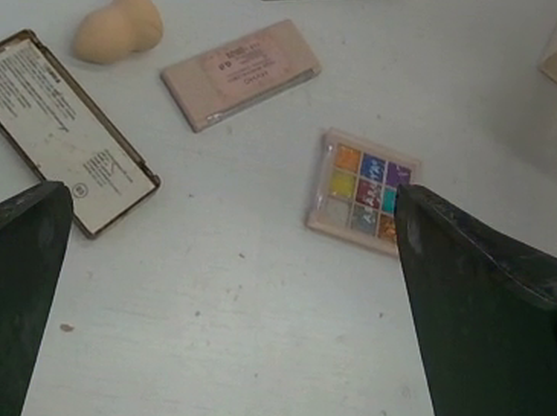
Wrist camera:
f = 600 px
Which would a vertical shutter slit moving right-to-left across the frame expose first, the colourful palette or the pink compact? the colourful palette
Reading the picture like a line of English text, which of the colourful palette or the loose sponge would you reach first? the loose sponge
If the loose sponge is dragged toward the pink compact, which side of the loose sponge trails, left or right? left
